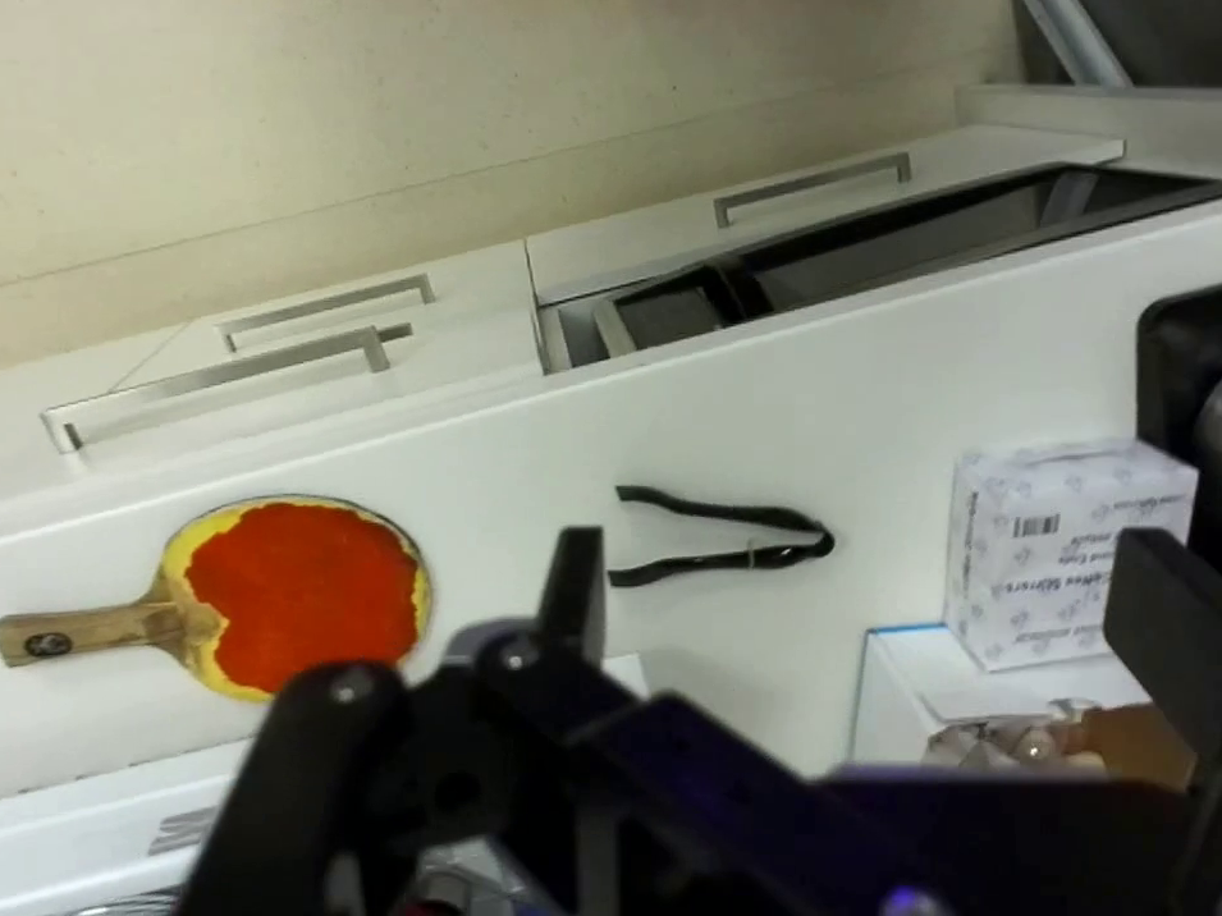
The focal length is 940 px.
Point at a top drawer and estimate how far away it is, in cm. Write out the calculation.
Location: (623, 248)
Edge pixels: (531, 272), (1077, 135)
Size in pixels = sqrt((1077 - 531)^2 + (272 - 135)^2) = 563 px
Real size ≈ 73.4 cm
Depth = focal length * real size / size in pixels = 940 * 73.4 / 563 = 122.6 cm
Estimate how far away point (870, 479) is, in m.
0.692
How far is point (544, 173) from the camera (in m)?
1.441
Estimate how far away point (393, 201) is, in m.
1.414
